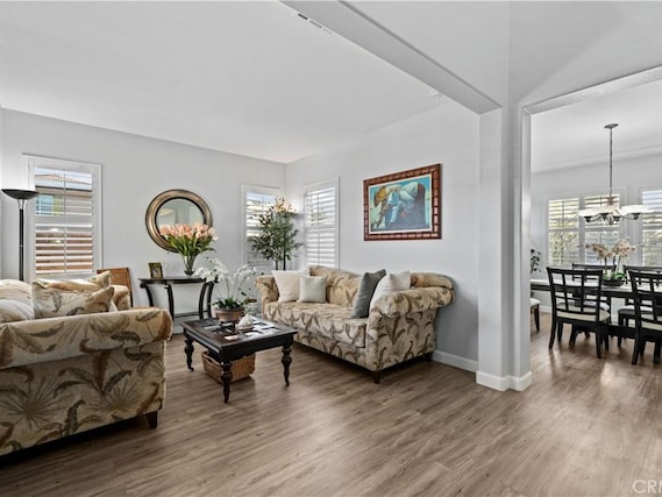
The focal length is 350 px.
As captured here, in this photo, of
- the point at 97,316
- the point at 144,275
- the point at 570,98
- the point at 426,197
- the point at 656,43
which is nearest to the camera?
the point at 97,316

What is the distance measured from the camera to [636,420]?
245cm

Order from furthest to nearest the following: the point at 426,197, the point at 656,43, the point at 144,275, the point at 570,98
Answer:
the point at 144,275 → the point at 426,197 → the point at 570,98 → the point at 656,43

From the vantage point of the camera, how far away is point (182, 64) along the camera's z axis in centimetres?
288

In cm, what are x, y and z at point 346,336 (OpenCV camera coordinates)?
(14, 82, 330)

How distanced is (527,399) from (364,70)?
9.79 ft

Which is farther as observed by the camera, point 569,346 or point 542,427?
point 569,346

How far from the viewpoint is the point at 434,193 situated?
3783 millimetres

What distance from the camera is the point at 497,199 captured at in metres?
2.98

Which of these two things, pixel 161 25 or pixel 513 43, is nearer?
pixel 161 25

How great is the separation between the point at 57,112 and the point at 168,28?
2.38m

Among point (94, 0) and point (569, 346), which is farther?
point (569, 346)

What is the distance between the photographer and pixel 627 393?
2.89 meters

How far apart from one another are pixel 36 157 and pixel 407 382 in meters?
4.66

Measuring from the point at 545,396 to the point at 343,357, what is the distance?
168cm

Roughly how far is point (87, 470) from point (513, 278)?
321 cm

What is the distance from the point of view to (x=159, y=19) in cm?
233

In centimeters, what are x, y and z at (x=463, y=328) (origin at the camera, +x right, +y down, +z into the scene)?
(131, 79, 353)

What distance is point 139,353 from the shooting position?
2.17 metres

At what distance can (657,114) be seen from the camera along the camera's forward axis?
404 centimetres

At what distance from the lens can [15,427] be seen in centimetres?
181

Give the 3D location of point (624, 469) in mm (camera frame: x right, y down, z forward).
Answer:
(1574, 1187, 1932)

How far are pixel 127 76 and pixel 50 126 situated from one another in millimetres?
1769
